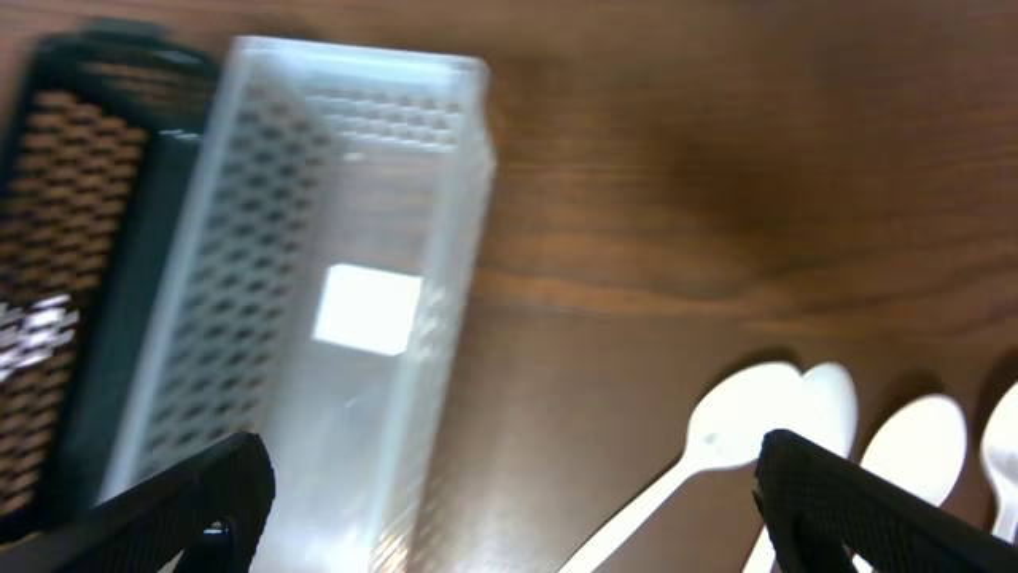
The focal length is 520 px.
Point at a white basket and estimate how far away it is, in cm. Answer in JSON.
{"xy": [298, 352], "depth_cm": 30.8}
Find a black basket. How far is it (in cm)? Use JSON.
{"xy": [107, 120], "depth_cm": 30.3}
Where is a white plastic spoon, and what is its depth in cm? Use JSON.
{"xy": [913, 456], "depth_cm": 24.6}
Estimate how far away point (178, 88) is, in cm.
29.1
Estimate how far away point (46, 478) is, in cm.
30.8
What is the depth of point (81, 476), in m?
0.313
